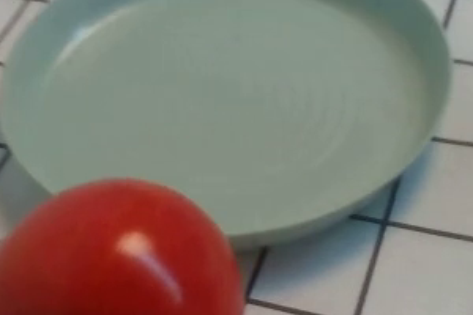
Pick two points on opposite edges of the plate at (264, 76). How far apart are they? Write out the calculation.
Physical size: about 17.8 cm
Edge pixels: (32, 23), (426, 140)
Size in pixels = sqrt((426 - 32)^2 + (140 - 23)^2) = 411 px
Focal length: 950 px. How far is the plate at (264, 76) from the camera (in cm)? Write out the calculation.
Distance from the camera = focal length * physical size / size in pixels = 950 * 17.8 / 411 = 41.1 cm
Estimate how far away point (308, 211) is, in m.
0.349
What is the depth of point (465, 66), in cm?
38.8
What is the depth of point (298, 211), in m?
0.349
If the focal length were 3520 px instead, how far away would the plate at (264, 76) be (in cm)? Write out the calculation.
Distance from the camera = focal length * physical size / size in pixels = 3520 * 17.8 / 411 = 152.4 cm
